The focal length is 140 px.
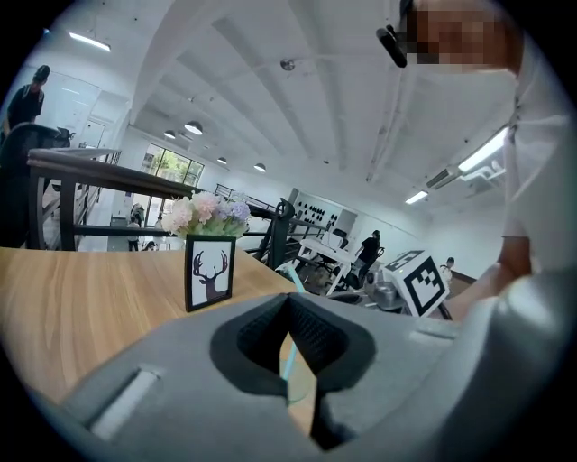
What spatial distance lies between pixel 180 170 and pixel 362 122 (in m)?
7.22

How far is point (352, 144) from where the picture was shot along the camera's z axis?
132.89 inches

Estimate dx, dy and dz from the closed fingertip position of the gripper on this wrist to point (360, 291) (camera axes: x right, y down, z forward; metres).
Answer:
(0.105, 0.046, 0.080)

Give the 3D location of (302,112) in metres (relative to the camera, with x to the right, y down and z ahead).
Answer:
(0.373, -3.099, 2.947)

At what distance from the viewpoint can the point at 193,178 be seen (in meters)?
5.65

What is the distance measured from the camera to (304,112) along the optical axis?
2925 millimetres

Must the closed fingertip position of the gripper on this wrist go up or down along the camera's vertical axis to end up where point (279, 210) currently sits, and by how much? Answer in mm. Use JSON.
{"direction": "up", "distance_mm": 212}

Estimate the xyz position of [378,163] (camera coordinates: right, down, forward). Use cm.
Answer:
(266.4, -194.5, 339.0)

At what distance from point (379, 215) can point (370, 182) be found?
1352 mm

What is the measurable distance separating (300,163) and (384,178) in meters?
3.50

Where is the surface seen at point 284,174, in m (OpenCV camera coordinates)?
(-0.182, -2.525, 6.030)

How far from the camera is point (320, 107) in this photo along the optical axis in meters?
2.56

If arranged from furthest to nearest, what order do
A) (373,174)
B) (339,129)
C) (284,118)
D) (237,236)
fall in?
1. (373,174)
2. (284,118)
3. (339,129)
4. (237,236)

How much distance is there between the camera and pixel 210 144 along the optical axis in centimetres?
527.0

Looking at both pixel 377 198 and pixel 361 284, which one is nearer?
pixel 361 284

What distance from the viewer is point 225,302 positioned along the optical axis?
0.38 m

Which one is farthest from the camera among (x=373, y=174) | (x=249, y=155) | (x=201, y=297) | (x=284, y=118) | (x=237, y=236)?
(x=249, y=155)

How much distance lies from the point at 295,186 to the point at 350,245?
11.635ft

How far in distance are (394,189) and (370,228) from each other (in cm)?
183.6

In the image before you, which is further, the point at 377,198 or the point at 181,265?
the point at 377,198

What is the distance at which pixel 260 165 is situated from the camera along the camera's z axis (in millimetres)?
5242

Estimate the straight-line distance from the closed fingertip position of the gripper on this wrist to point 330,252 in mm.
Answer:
2142

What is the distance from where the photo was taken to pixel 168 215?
0.23 m

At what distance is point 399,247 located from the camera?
456.9cm

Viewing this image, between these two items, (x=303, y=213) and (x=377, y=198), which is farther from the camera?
(x=303, y=213)

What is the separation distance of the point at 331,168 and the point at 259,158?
358.8 centimetres

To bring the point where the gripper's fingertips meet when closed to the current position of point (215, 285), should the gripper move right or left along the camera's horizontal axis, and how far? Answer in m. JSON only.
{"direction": "left", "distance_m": 0.220}
